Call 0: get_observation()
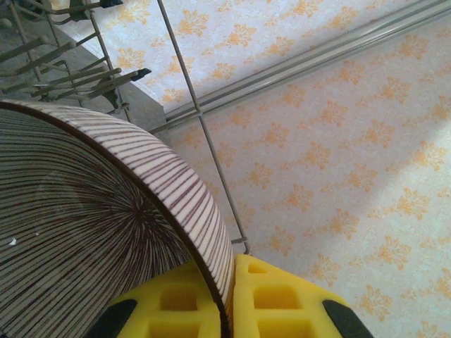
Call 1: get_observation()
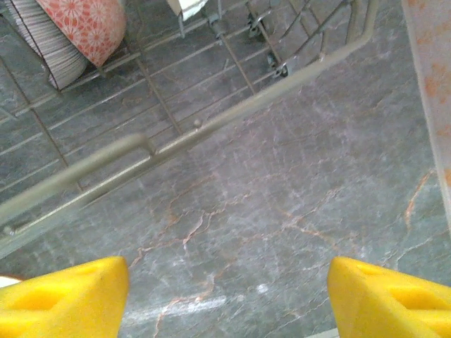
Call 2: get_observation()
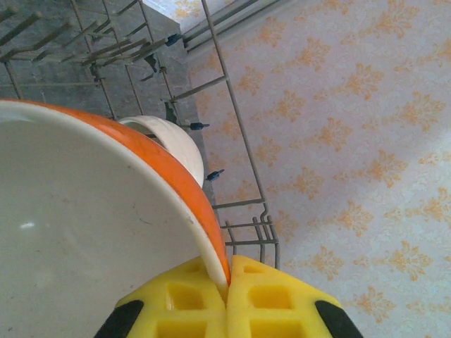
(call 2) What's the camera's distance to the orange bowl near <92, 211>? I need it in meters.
0.118 m
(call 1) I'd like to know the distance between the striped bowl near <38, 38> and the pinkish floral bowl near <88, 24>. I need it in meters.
0.034 m
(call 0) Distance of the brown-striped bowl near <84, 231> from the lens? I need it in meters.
0.129 m
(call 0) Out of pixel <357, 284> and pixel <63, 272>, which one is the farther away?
pixel <357, 284>
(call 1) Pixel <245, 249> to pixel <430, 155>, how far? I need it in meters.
0.274 m
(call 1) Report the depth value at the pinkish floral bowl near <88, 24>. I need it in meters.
0.193 m
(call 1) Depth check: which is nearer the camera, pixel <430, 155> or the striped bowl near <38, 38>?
the striped bowl near <38, 38>
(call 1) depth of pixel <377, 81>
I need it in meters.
0.353 m
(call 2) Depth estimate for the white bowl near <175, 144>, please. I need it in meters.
0.249 m
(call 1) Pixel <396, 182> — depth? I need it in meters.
0.349 m
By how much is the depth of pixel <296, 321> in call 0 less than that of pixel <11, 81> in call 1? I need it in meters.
0.226 m
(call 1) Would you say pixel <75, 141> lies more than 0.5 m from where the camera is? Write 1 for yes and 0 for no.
0
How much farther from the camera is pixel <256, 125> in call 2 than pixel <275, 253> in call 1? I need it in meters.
0.213 m
